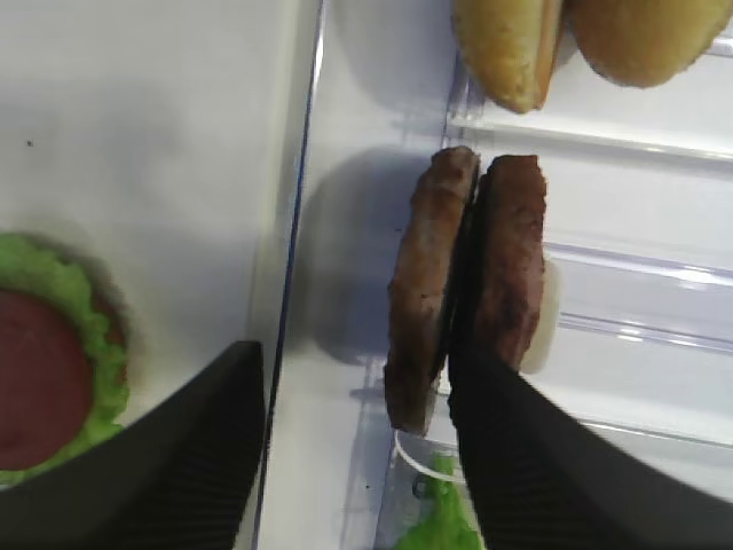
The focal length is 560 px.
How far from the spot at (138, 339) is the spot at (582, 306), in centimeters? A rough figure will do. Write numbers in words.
Twenty centimetres.
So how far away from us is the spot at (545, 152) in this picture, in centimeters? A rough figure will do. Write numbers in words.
Twenty-two centimetres.
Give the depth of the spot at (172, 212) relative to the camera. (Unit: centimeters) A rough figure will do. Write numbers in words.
Twenty-four centimetres.
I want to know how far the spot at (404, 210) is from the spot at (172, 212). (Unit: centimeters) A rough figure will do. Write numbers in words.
Ten centimetres.
